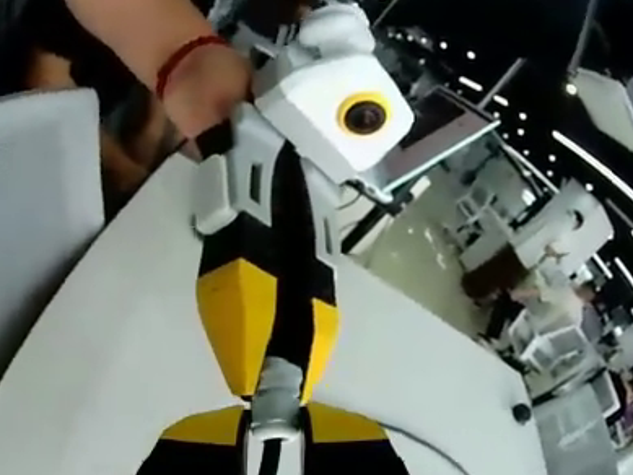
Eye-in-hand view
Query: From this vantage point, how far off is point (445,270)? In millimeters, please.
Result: Approx. 3623 millimeters
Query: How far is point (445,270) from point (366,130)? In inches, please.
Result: Approx. 147.4 inches
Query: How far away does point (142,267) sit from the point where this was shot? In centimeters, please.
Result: Approx. 35.4 centimeters
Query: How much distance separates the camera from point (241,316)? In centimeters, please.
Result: Approx. 11.5 centimeters
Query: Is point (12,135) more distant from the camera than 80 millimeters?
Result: Yes
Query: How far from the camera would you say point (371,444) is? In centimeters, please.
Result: Approx. 8.1 centimeters
